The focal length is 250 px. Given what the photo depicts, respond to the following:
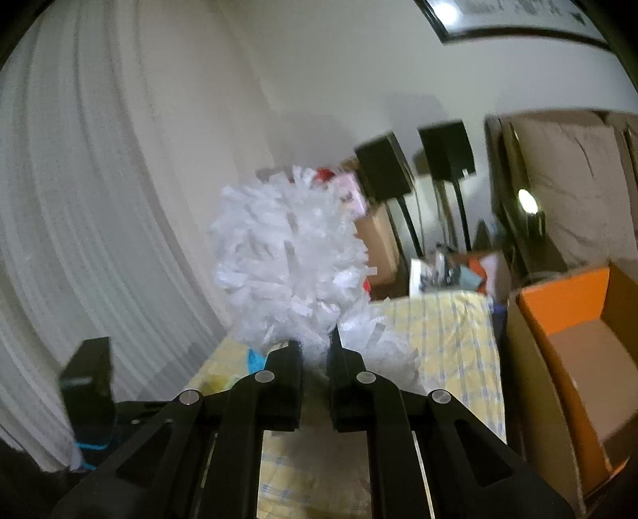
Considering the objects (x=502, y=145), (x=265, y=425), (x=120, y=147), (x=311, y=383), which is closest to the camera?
(x=265, y=425)

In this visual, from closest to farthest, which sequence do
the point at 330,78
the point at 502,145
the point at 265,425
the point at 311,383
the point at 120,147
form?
the point at 265,425, the point at 311,383, the point at 120,147, the point at 502,145, the point at 330,78

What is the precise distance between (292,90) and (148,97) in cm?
74.7

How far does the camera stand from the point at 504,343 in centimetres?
28.9

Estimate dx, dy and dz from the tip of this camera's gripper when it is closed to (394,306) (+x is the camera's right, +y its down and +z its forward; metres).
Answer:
(0.163, 0.041, 0.350)

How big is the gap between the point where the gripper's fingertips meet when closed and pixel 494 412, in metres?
0.261

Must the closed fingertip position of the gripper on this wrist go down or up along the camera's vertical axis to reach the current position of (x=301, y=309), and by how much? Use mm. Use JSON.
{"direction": "up", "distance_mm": 19}

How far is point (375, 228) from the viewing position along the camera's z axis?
31.78 inches

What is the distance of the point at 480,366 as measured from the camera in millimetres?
263

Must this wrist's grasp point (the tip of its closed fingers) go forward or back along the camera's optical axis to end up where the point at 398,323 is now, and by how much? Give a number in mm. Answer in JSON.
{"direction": "forward", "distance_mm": 297}

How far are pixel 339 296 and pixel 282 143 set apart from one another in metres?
1.198

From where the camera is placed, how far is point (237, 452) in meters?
0.045

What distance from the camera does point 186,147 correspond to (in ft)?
2.057

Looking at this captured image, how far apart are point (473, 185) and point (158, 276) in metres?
1.248

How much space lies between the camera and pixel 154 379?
0.573m

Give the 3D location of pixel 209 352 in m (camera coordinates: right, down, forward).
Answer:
(-0.337, 0.274, 0.714)

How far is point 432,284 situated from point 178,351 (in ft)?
2.660

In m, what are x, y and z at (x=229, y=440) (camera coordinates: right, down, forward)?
(-0.021, 0.044, 0.049)

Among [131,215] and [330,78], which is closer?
[131,215]

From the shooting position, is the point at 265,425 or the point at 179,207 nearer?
the point at 265,425

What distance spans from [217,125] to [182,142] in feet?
0.638

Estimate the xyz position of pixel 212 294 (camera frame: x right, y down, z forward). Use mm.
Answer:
(-289, 75, 663)

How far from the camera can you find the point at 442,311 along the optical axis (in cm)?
39.9

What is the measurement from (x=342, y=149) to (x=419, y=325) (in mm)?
956

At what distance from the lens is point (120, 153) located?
1.505ft

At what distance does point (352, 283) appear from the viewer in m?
0.105

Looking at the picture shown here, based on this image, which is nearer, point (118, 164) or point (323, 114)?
point (118, 164)
